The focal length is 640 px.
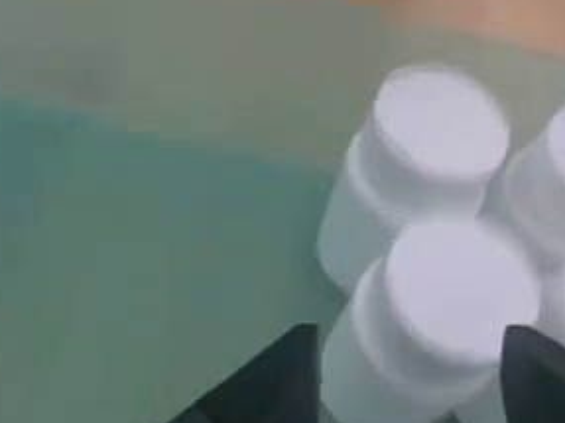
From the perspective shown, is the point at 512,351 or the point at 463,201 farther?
the point at 463,201

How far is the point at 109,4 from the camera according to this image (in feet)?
0.848

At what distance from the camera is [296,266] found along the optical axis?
0.209 meters

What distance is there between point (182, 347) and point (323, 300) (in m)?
0.047

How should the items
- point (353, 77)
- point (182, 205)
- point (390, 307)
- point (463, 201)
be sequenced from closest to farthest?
point (390, 307) → point (463, 201) → point (182, 205) → point (353, 77)

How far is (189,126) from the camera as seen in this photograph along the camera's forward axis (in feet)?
0.763

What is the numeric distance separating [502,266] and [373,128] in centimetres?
4.6

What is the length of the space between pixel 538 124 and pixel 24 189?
19.6 centimetres

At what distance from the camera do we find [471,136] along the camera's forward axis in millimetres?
154

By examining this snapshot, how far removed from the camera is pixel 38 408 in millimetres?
176

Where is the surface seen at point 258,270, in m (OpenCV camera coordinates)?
(-0.007, 0.019, 0.206)

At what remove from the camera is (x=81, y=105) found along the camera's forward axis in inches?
9.10

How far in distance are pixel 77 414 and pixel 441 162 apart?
11.9cm

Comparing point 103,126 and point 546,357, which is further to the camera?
point 103,126

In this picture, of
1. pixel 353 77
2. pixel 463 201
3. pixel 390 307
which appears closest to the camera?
pixel 390 307

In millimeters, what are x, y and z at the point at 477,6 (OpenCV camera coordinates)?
(90, -93, 292)

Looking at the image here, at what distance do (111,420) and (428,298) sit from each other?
98 millimetres

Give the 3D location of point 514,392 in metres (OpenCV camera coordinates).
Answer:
(0.035, 0.027, 0.091)

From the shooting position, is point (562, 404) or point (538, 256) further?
point (538, 256)

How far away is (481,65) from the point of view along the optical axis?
27.3 cm

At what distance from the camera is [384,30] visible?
27.5 centimetres

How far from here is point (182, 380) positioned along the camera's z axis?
184 millimetres

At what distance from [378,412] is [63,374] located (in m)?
0.089
